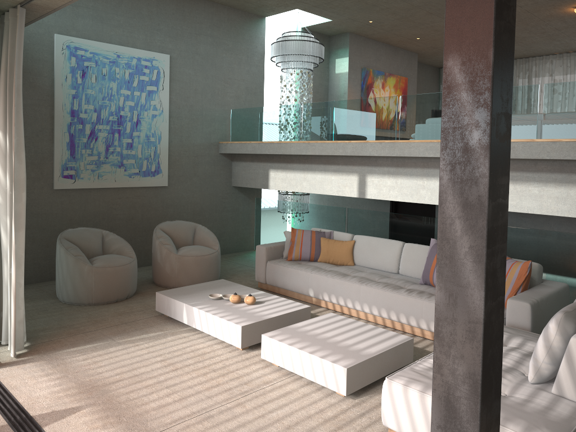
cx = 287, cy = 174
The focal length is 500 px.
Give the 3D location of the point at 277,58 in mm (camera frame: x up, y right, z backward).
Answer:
(2131, -191, -9128)

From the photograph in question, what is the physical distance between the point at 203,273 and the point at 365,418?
3.57 m

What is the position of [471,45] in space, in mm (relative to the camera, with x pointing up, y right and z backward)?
(300, 428, -1162)

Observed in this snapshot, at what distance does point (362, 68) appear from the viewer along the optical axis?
10450 mm

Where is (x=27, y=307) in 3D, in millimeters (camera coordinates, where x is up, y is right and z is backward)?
(-1476, -2890, -5510)

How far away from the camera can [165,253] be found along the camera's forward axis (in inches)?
253

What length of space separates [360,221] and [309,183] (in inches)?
38.0

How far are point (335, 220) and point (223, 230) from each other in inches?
82.8

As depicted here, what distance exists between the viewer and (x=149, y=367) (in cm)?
404

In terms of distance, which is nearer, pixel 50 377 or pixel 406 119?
pixel 50 377

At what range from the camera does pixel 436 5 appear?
8.22 meters

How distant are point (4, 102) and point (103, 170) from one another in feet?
9.38

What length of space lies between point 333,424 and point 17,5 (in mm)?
4075

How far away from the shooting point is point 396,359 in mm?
3971

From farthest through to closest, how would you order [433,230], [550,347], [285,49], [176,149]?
[285,49] > [176,149] > [433,230] > [550,347]

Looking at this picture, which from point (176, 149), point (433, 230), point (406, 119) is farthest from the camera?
point (176, 149)

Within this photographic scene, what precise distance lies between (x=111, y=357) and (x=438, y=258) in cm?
377

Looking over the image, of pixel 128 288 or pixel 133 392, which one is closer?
pixel 133 392

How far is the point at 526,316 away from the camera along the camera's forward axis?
13.5 feet

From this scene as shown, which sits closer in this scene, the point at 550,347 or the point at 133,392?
the point at 550,347

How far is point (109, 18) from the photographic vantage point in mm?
7084

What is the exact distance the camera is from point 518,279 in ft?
14.7

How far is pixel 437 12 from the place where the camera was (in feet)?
28.3
